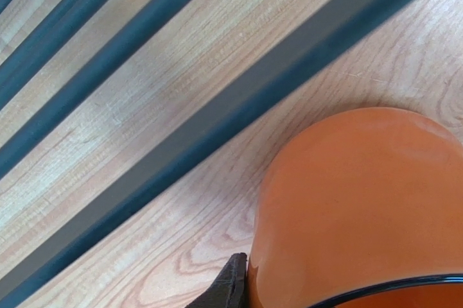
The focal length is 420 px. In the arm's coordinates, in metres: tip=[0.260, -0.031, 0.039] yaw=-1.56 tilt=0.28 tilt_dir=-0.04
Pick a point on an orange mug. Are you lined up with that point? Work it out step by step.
Orange mug: at (397, 242)
Going straight down, the gripper lands at: (263, 265)
Offset right in the picture: about 0.027 m
Offset up in the picture: about 0.046 m
Picture right, in the arm's axes = (cos(yaw), sin(yaw)) = (cos(-1.56), sin(-1.56)) = (0.011, -1.000)
Picture up, in the arm's axes = (-sin(yaw), cos(yaw)) = (1.000, 0.011)
Move = offset right * picture right + offset up * picture up = 0.027 * (0.011, -1.000) + 0.046 * (1.000, 0.011) = (0.046, -0.026) m
Goal = tip + move = (0.260, -0.031) + (0.046, -0.026) = (0.306, -0.057) m
Length of the move = sqrt(0.046^2 + (-0.026)^2) = 0.053 m
Lined up (within 0.02 m)? 0.053 >= 0.02, so no
